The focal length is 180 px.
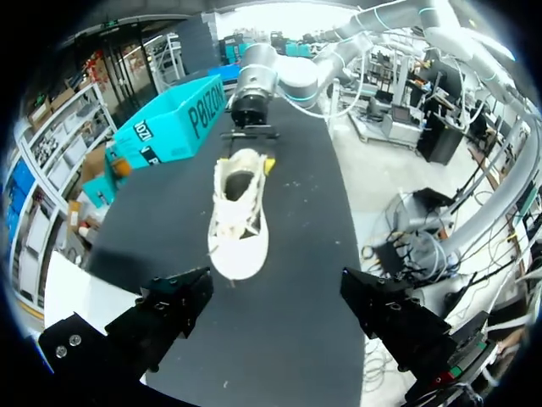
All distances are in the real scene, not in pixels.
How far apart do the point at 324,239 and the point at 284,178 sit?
0.16 metres

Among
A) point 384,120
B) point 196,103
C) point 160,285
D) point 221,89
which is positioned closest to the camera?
point 160,285

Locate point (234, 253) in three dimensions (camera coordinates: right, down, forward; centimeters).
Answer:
(-5.9, 6.2, 24.1)

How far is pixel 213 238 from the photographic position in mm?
247

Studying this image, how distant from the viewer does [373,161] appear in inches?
59.55

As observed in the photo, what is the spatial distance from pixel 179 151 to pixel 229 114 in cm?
29.7

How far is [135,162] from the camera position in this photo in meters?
0.44

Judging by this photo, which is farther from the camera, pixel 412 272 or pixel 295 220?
pixel 412 272

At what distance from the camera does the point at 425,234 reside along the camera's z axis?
2.153 feet

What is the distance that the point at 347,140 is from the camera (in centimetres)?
171.6

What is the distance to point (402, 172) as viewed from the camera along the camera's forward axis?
1.42 meters

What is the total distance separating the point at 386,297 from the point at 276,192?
0.32 m

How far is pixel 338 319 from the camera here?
0.22 m

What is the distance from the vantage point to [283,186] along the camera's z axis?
14.88 inches

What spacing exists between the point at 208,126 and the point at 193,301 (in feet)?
2.00

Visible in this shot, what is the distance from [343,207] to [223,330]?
0.31 meters

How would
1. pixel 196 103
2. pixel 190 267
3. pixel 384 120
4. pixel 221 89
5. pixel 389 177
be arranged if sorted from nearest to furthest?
pixel 190 267 → pixel 196 103 → pixel 221 89 → pixel 389 177 → pixel 384 120

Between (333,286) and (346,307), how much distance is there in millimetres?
42

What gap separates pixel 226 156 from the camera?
0.46m

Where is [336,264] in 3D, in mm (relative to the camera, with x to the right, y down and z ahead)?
(100, 91, 274)

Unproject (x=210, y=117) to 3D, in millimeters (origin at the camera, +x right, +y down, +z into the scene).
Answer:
(-236, -328, 555)

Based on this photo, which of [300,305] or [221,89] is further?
[221,89]

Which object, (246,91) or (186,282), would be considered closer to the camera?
(186,282)
